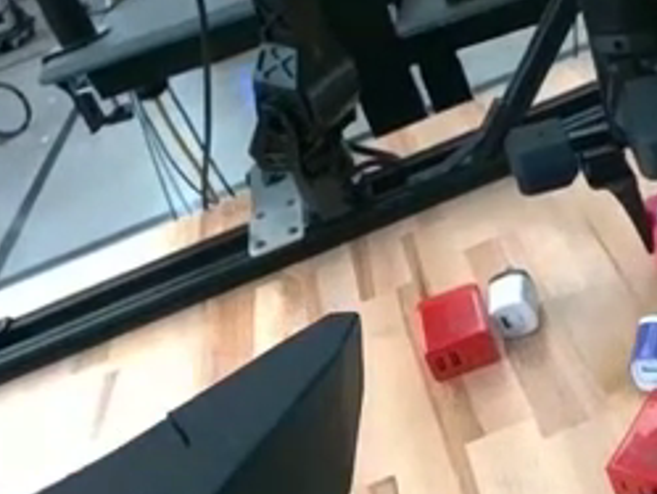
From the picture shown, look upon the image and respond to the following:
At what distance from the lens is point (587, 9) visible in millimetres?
482

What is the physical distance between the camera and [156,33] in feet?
3.429

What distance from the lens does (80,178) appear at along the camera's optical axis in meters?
3.910

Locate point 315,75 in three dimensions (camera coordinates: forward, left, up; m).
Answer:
(0.682, 0.008, 0.136)

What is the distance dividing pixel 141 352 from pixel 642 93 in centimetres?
46.6

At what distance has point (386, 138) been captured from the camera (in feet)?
2.922

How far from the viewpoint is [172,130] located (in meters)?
1.286

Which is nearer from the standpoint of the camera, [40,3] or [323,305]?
[323,305]

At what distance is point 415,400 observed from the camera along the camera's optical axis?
55.2cm

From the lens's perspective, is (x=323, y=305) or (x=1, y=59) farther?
(x=1, y=59)

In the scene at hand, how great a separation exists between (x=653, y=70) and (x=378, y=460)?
28.4 cm

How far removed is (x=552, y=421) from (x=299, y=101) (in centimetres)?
33.2

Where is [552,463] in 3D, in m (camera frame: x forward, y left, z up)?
(0.463, -0.123, -0.119)

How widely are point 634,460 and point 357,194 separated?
41.0 cm

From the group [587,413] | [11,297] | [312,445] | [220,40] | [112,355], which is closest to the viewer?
[312,445]

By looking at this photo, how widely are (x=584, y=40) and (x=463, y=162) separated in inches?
10.72

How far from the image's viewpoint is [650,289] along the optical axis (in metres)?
0.537

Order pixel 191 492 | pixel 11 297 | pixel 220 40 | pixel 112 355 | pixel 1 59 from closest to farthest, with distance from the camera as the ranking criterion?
pixel 191 492
pixel 112 355
pixel 11 297
pixel 220 40
pixel 1 59

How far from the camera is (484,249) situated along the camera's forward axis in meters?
0.656

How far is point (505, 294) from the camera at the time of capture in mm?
554

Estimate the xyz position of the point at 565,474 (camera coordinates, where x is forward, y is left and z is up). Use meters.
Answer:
(0.452, -0.128, -0.122)

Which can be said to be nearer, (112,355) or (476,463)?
(476,463)

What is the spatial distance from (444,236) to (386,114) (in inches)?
14.62
